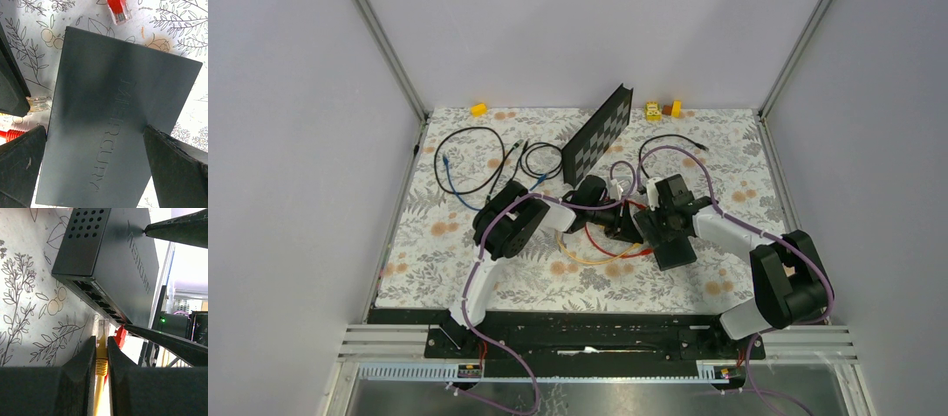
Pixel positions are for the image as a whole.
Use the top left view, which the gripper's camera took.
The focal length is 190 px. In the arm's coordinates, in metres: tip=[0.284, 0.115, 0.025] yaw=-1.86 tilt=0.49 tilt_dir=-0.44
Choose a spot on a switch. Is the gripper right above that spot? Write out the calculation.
Switch: at (118, 99)
Spot straight below the gripper: (94, 129)
Gap right in the picture ≈ 0.018 m
Gap up in the picture ≈ 0.025 m
Picture right, in the arm's axes = (cos(yaw), sin(yaw)) = (cos(-1.86), sin(-1.86)) = (-0.285, -0.958)
Picture up, in the arm's axes = (-sin(yaw), cos(yaw)) = (0.958, -0.285)
Move = gap right × picture right + gap up × picture up = 0.018 × (-0.285, -0.958) + 0.025 × (0.958, -0.285) = (0.019, -0.024) m
Target = tip + move = (0.284, 0.115) + (0.019, -0.024) = (0.303, 0.091) m
Length of the move = √(0.019² + (-0.024)²) = 0.031 m
Lined up (within 0.02 m)? 0.031 ≥ 0.02, so no
